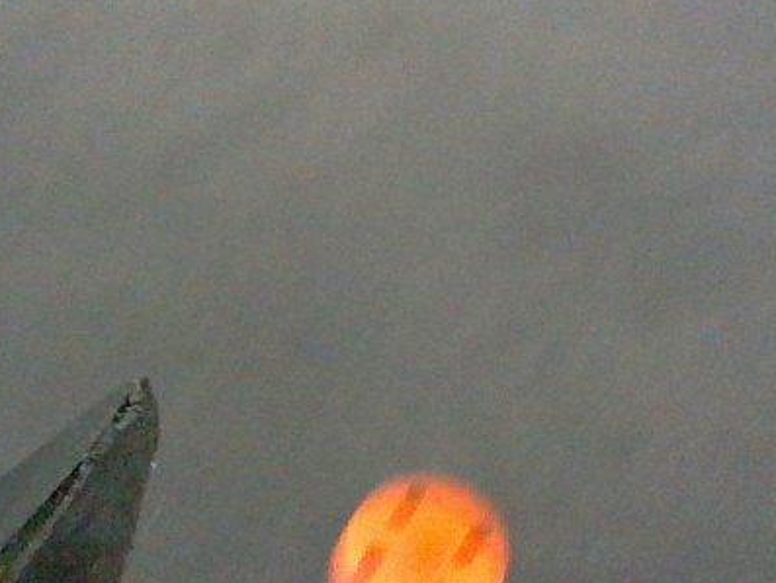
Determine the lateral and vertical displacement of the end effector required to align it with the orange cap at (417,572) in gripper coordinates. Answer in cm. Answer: 0.4 to the right / 10.1 down
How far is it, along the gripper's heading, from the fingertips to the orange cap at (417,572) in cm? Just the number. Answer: 5.3
